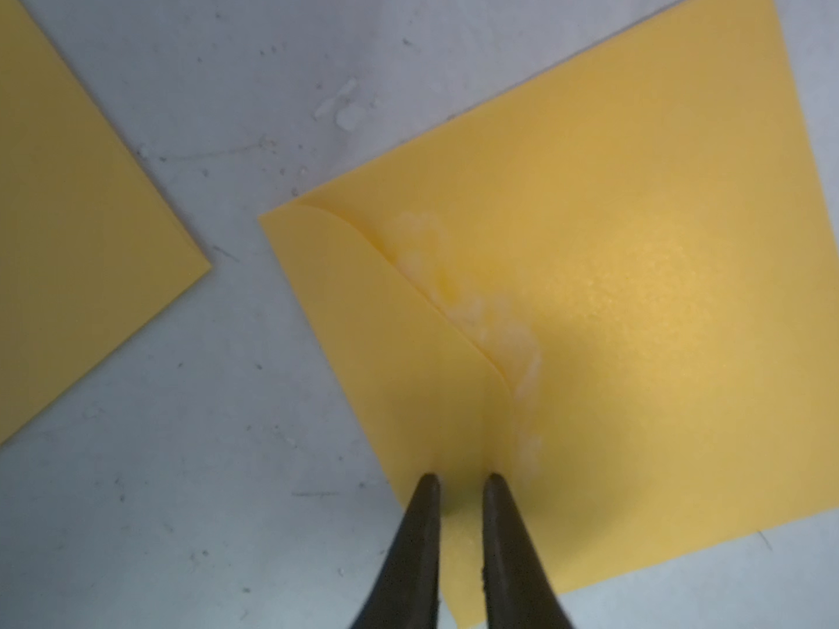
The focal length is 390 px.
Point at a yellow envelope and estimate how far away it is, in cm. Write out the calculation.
Position in the image: (673, 270)
Endpoints: (374, 449), (830, 226)
Size in pixels = √((830 − 374)² + (449 − 226)²) = 508 px
Physical size ≈ 11.2 cm
Depth = focal length × physical size ÷ size in pixels = 390 × 11.2 ÷ 508 = 8.6 cm
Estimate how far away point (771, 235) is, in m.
0.082
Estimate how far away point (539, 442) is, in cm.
9.3
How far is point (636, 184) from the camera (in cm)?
8.2
